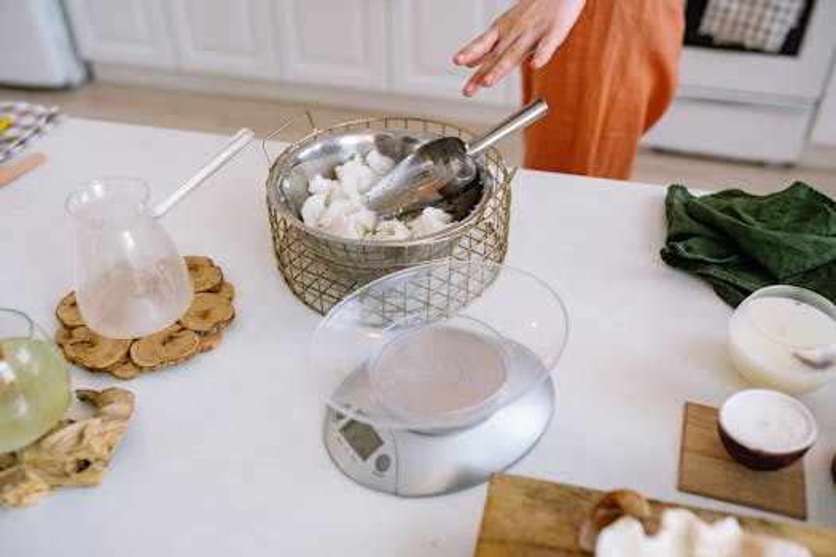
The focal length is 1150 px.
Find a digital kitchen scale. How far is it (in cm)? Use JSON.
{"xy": [438, 374], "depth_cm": 97.7}
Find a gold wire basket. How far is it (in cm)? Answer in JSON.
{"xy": [375, 260], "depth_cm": 106.1}
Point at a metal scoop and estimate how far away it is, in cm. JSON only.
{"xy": [441, 167], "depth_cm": 114.3}
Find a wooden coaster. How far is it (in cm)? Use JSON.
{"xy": [158, 342], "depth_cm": 107.2}
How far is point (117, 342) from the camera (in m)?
1.069
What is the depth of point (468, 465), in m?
0.958
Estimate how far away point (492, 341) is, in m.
1.007
